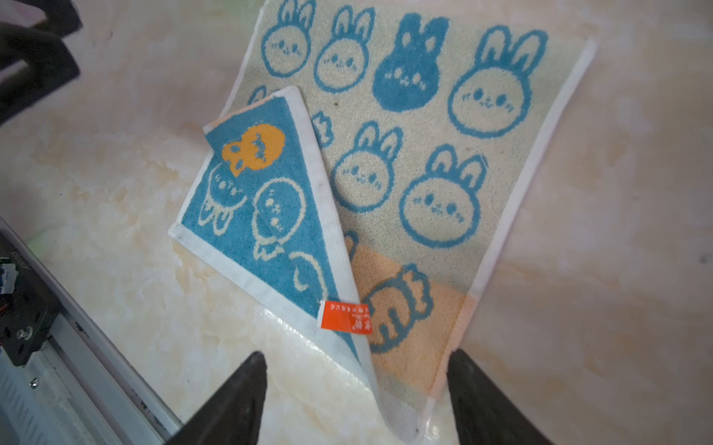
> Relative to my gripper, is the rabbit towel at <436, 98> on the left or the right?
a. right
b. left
a
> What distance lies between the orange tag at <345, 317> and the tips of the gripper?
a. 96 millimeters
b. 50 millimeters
b
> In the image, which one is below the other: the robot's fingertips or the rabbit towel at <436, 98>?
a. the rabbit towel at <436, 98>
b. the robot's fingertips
b
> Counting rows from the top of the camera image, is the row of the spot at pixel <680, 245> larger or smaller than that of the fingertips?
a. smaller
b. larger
a
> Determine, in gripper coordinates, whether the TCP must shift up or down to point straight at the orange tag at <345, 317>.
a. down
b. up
a
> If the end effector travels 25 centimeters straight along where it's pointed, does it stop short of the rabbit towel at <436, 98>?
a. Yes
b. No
b
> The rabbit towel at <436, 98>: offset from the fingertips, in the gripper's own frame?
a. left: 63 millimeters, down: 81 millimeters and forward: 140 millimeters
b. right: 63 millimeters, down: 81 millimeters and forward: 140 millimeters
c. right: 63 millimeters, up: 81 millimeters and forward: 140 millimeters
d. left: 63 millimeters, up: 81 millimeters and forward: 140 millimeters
c
